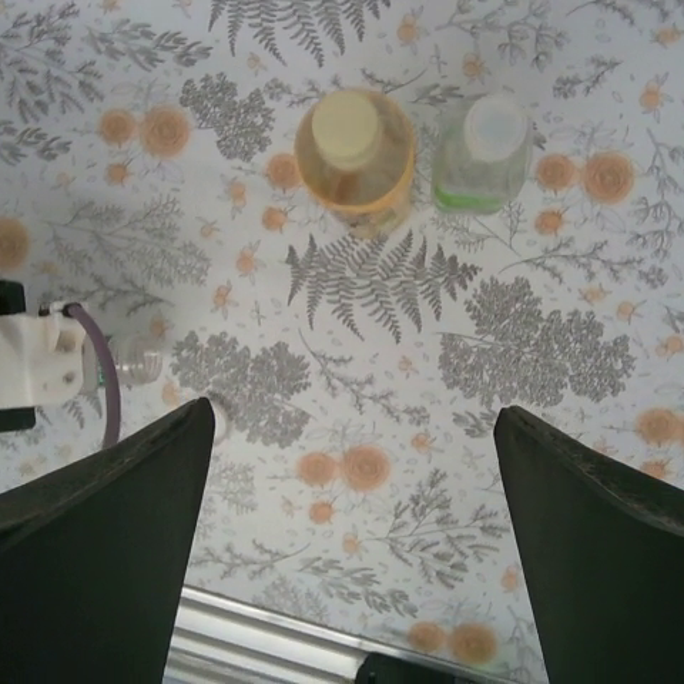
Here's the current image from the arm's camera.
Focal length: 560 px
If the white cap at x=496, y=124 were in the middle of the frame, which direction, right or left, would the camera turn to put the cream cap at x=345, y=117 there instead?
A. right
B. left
B.
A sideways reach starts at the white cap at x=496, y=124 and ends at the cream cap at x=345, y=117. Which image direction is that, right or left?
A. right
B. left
B.
